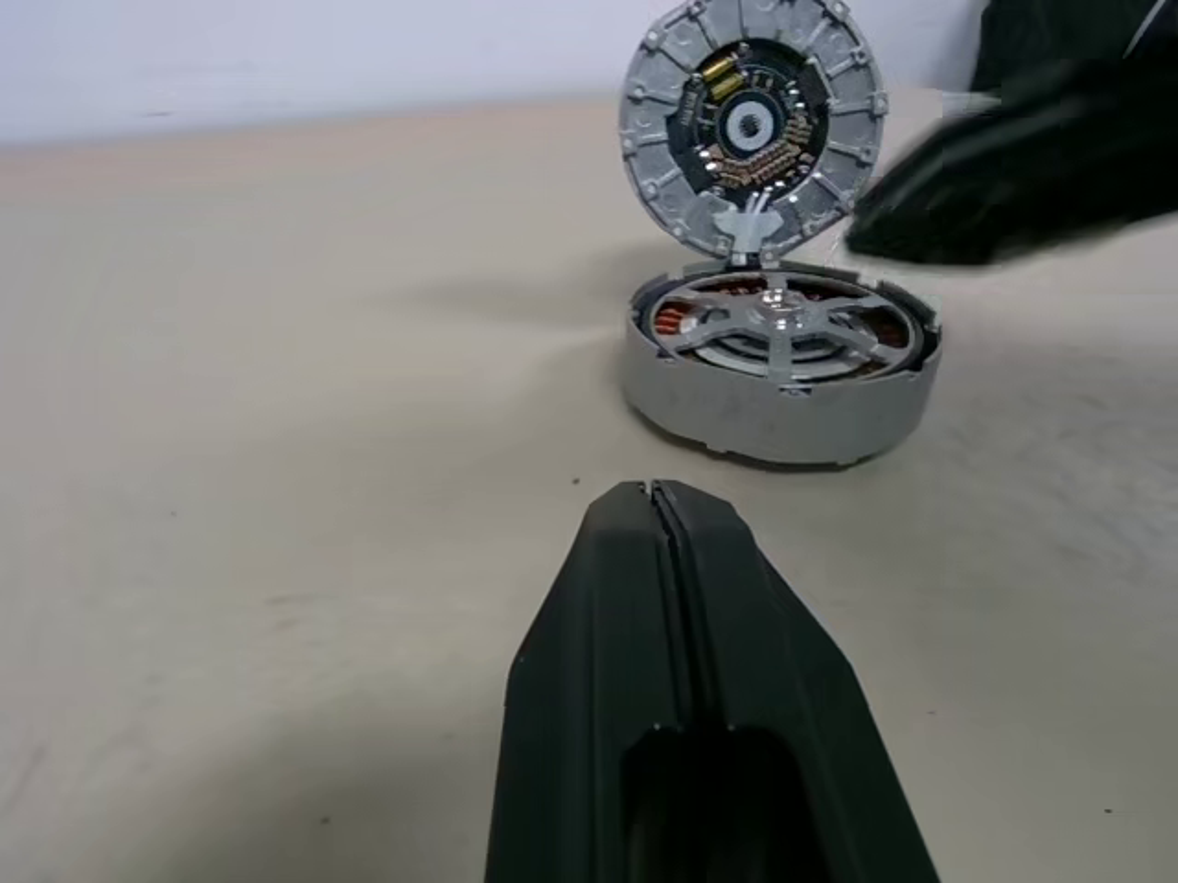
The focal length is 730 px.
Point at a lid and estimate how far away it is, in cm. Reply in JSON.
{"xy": [755, 105], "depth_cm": 23.9}
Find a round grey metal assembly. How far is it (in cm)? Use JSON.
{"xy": [796, 363], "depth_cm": 20.6}
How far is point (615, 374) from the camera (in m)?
0.26
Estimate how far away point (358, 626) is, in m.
0.16
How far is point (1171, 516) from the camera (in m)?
0.20
